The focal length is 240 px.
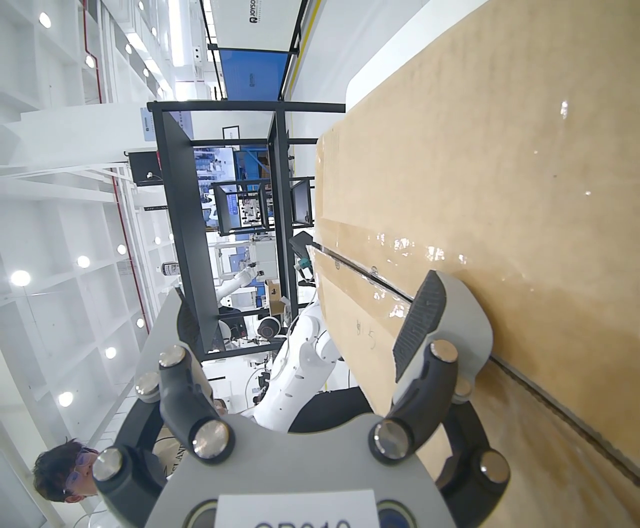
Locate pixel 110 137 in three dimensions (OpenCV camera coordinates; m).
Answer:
(-2.389, -1.565, 2.819)

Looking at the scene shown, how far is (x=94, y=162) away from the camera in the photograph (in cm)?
286.3

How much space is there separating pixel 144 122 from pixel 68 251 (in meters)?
2.13

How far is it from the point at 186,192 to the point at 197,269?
25.5cm

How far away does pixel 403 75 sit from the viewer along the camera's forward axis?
0.12 meters

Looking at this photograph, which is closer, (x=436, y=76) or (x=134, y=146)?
(x=436, y=76)

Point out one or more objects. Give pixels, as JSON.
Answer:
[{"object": "box", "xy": [501, 175]}]

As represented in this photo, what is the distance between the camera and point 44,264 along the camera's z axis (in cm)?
295.3

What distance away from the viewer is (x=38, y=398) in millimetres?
2633

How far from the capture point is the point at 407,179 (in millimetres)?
130

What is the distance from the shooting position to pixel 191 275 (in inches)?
29.86

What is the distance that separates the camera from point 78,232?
3.53 meters

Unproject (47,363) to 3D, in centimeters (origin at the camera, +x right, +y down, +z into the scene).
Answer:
(-317.4, 116.6, 282.6)

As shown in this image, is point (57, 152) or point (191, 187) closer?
point (191, 187)

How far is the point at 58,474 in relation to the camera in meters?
0.66

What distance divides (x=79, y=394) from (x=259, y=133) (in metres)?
4.30

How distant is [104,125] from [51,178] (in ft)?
3.73
